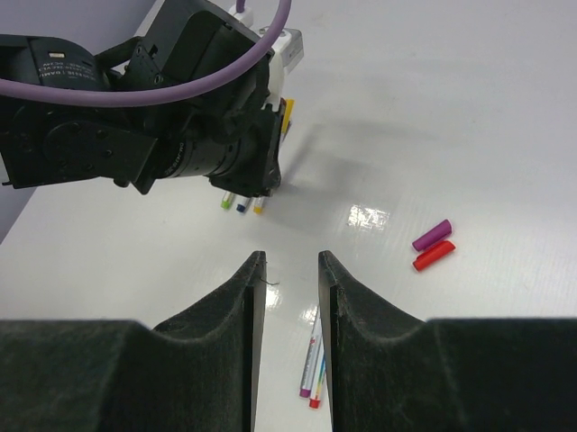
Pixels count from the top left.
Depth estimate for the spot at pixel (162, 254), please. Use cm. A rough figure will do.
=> 46 cm
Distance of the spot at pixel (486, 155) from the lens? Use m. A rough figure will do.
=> 0.37 m
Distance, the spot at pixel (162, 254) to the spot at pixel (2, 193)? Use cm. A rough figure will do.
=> 36 cm
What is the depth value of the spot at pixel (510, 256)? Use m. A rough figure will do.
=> 0.33 m
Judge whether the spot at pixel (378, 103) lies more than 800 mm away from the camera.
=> nope
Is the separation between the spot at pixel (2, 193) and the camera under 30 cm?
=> nope
